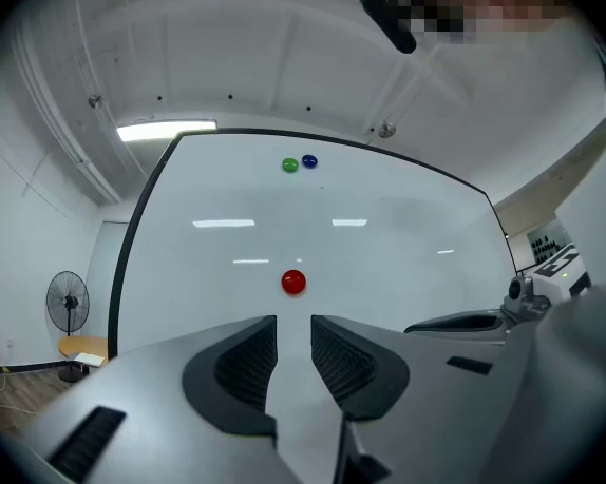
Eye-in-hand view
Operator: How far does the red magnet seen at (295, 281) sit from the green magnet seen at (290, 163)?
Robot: About 20.0 cm
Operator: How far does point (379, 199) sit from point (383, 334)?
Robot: About 27.3 cm
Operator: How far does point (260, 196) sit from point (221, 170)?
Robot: About 9.2 cm
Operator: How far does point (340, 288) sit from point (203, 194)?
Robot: About 24.9 cm
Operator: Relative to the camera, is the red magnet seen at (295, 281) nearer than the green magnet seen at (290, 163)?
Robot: Yes
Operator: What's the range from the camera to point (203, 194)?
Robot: About 22.0 cm
